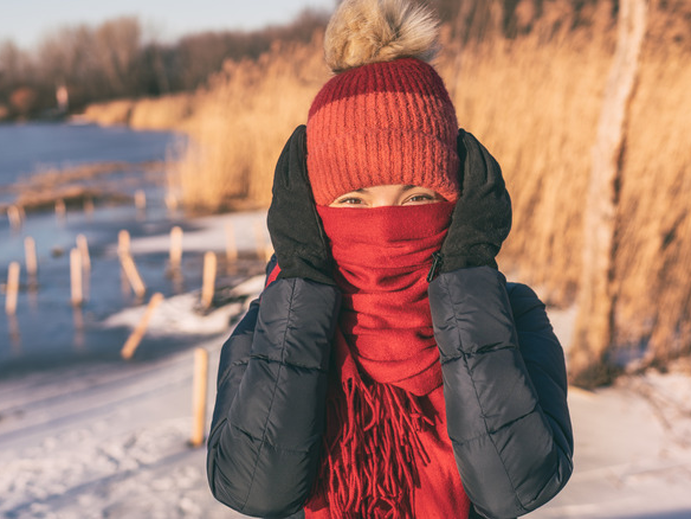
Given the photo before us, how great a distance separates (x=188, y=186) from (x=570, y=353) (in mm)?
8024

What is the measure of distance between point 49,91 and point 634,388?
2304 inches

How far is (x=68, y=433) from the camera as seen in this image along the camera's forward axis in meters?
3.02

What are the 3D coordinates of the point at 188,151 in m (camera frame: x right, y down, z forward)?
(-2.82, -1.95, 10.38)

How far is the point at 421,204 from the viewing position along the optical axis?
3.73ft

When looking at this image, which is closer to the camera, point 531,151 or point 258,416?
point 258,416

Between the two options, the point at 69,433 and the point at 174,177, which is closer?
the point at 69,433

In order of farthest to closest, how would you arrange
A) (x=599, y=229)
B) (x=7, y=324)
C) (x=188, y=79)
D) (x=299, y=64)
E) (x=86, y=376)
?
(x=188, y=79) → (x=299, y=64) → (x=7, y=324) → (x=86, y=376) → (x=599, y=229)

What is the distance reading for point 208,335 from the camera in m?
4.41

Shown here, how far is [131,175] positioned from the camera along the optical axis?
15.6 metres

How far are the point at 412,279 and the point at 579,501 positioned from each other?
1.58 metres

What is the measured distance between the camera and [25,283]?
6.20 meters

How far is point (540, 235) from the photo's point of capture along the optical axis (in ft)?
13.3

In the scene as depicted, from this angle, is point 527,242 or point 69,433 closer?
point 69,433

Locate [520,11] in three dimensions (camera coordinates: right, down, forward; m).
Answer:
(1.42, -2.02, 4.52)

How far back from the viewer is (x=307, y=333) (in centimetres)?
102

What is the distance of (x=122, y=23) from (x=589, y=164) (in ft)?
233

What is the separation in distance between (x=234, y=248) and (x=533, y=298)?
19.4 feet

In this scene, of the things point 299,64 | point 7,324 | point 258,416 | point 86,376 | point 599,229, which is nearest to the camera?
point 258,416

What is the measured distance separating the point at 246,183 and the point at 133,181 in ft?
19.3

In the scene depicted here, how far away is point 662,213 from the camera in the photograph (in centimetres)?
323

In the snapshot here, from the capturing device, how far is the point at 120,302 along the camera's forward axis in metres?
5.50

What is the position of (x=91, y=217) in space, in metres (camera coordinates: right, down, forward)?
(-4.39, -0.73, 10.09)
